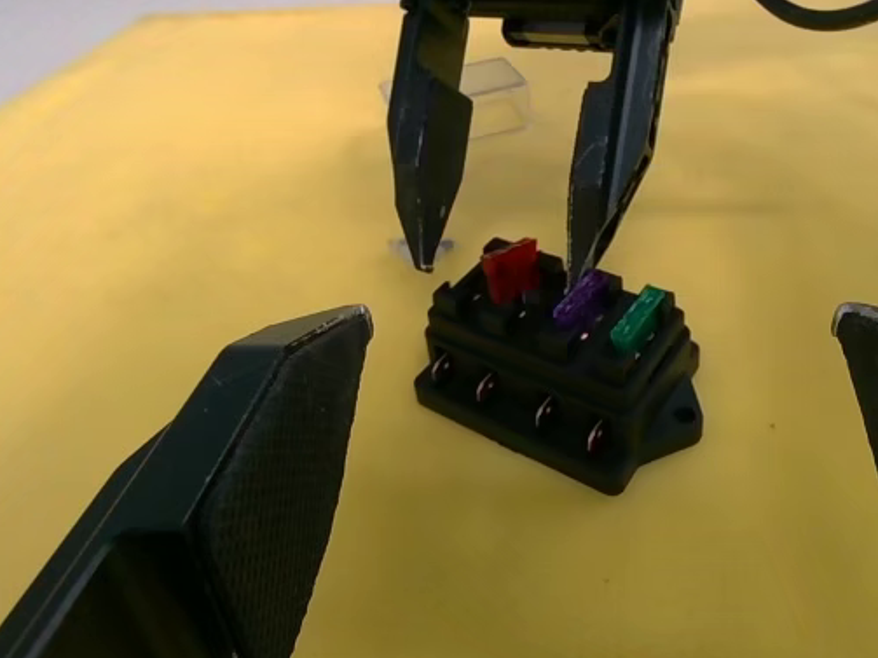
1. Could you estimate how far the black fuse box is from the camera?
6.7 inches
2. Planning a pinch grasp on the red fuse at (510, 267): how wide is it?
0.5 inches
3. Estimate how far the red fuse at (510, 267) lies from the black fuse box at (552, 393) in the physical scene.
1.3 inches
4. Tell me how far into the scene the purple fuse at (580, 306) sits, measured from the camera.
6.8 inches
